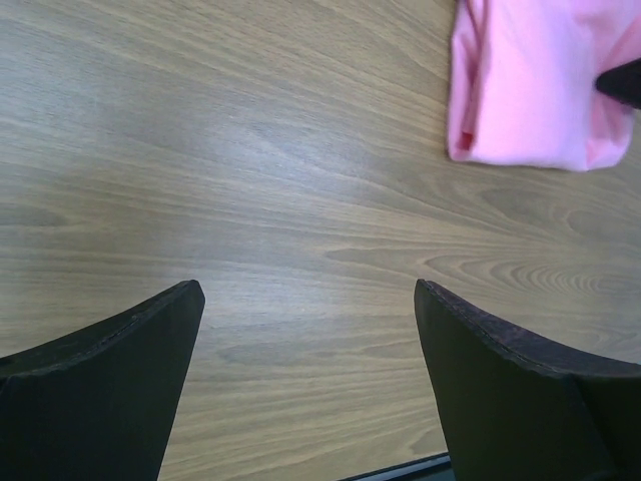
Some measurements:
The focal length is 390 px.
Compute the distance along the gripper's forward axis from the finger tips to the pink cloth at pixel (531, 57). No need to be exact. Spell it out.
Twenty-three centimetres
Measure the sideways offset of the pink cloth at pixel (531, 57) from the jaws. No need to be exact. Spell it out.
Right seventeen centimetres
